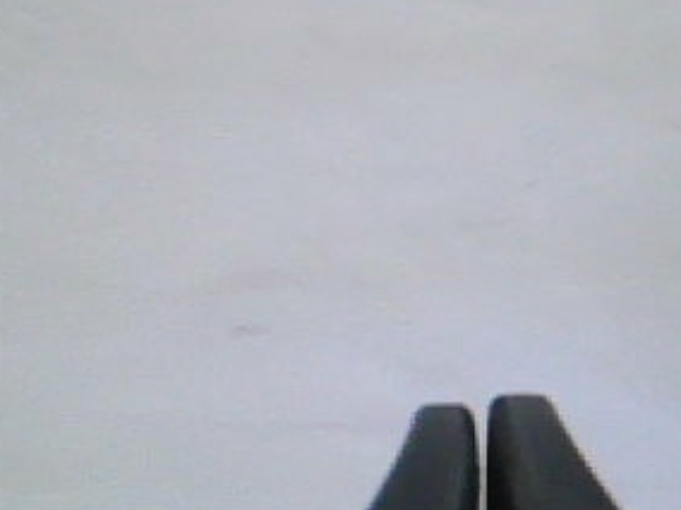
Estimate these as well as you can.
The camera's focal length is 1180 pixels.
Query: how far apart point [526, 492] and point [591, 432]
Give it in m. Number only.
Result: 0.910
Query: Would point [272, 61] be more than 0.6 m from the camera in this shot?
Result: Yes
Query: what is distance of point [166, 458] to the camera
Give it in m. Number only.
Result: 1.082
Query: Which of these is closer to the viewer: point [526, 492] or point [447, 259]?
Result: point [526, 492]
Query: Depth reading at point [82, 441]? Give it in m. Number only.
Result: 1.095
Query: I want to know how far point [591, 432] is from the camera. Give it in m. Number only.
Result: 0.977
